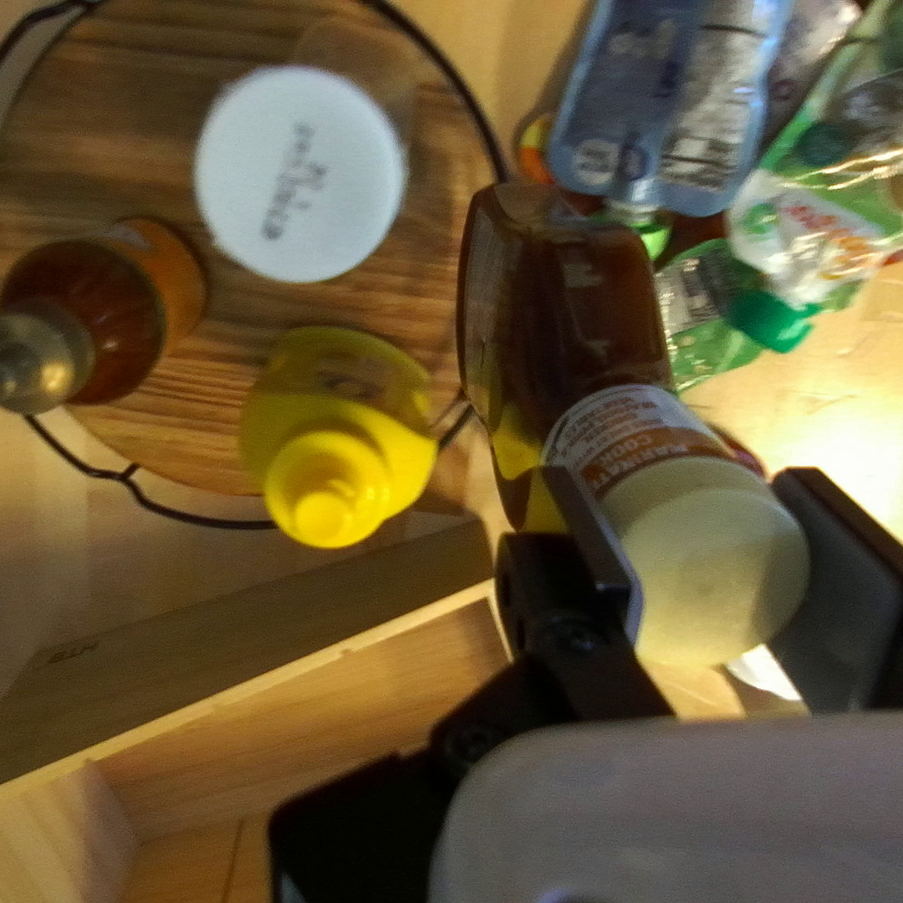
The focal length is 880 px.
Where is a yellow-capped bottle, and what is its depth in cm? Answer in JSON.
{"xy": [337, 446], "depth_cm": 27.0}
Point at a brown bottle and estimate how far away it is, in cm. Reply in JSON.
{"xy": [103, 293], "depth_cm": 27.8}
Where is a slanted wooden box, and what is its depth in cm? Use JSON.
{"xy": [186, 716], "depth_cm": 39.0}
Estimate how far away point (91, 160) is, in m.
0.378
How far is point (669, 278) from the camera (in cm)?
37.5
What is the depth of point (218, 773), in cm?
51.2
